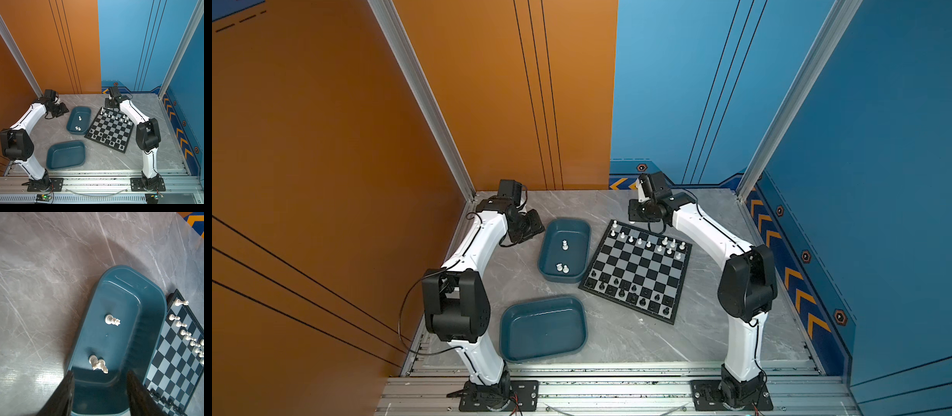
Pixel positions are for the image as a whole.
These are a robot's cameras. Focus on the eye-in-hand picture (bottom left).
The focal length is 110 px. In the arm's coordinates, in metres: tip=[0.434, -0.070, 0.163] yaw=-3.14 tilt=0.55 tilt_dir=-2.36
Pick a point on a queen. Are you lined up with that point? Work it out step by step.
Queen: pixel (111, 319)
Where the gripper would land: (77, 343)
Error right in the image ≈ 0.080 m
Error up in the image ≈ 0.024 m
Image right, in the arm's axes = (cos(yaw), sin(yaw)) = (cos(-3.14), sin(-3.14)) = (-1.000, -0.002)
Image up, in the arm's axes = (-sin(yaw), cos(yaw)) = (0.002, -1.000)
Move = error right * image right + error up * image up = 0.080 * (-1.000, -0.002) + 0.024 * (0.002, -1.000) = (-0.080, -0.024) m
Goal = tip + move = (0.434, -0.070) + (-0.080, -0.024) = (0.354, -0.094) m
Length of the move = sqrt((-0.080)^2 + (-0.024)^2) = 0.084 m
Lined up (within 0.02 m)? 0.084 >= 0.02, so no
